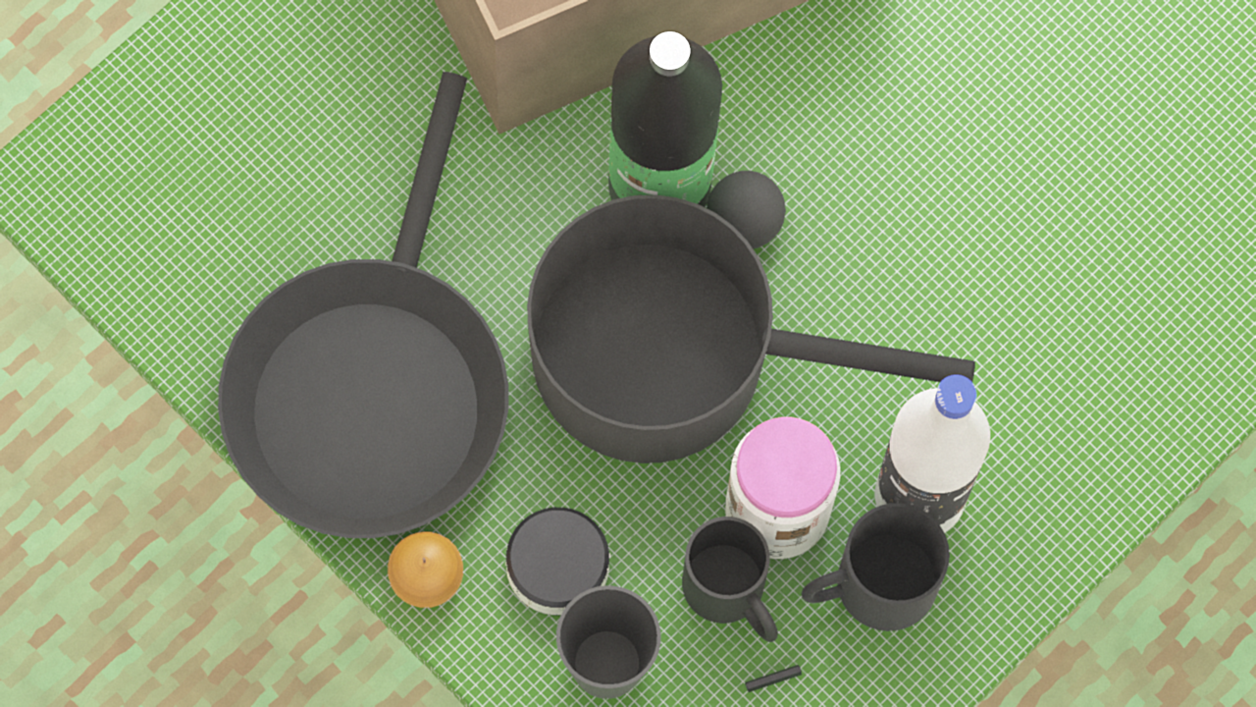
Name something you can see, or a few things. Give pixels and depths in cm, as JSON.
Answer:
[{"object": "pan", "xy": [368, 381], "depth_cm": 318.3}, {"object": "bottle", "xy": [664, 120], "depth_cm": 299.3}]

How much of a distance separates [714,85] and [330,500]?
1.578ft

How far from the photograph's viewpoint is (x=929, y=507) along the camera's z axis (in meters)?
3.056

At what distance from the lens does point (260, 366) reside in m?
3.180

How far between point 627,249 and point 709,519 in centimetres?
27.8

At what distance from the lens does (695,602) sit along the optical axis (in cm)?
310.4

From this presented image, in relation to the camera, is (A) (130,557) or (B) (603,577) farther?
(A) (130,557)

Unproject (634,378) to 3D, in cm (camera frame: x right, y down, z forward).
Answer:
(0.5, 2.1, 318.8)

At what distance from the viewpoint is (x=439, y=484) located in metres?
3.159

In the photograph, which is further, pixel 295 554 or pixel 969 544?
pixel 295 554

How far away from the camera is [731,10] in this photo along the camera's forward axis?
127.05 inches

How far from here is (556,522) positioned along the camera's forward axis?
3119 millimetres

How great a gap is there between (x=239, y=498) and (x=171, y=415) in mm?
118

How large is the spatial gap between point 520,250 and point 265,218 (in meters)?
0.218

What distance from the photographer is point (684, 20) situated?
3197 mm

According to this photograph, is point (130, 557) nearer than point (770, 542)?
No

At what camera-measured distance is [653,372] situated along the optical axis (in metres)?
3.190

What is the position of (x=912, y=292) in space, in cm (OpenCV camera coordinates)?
(24.0, -5.2, 321.8)
